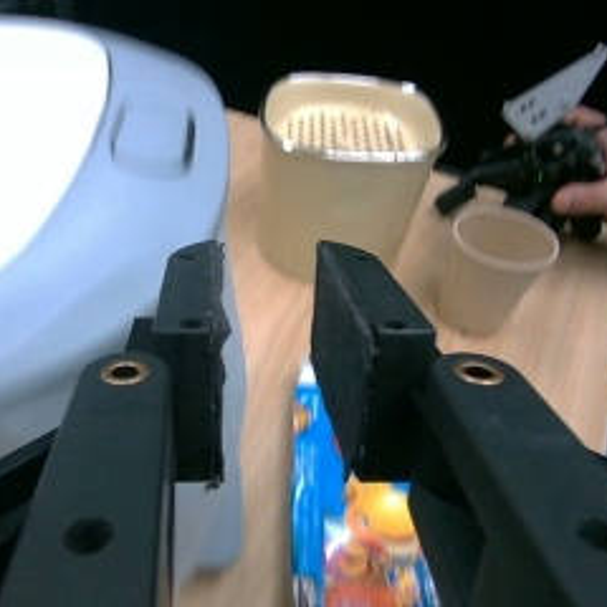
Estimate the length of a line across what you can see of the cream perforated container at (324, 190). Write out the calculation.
True size ~ 12.3 cm
Endpoints: (265, 175), (427, 179)
Apparent size = sqrt((427 - 265)**2 + (179 - 175)**2) = 162 px
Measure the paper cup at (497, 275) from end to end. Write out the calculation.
True size ~ 9.4 cm
Endpoints: (487, 331), (510, 212)
Apparent size = sqrt((510 - 487)**2 + (331 - 212)**2) = 121 px
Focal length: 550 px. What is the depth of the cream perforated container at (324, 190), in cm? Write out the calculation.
Depth = focal length * true size / apparent size = 550 * 12.3 / 162 = 41.8 cm
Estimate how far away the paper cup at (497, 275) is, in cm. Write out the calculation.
Depth = focal length * true size / apparent size = 550 * 9.4 / 121 = 42.7 cm
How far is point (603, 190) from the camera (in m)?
0.445
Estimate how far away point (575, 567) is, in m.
0.047
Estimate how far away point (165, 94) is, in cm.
17.4
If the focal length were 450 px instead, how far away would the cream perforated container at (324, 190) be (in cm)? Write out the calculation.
Depth = focal length * true size / apparent size = 450 * 12.3 / 162 = 34.2 cm
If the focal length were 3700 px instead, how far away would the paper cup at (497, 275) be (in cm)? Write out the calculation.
Depth = focal length * true size / apparent size = 3700 * 9.4 / 121 = 287.4 cm
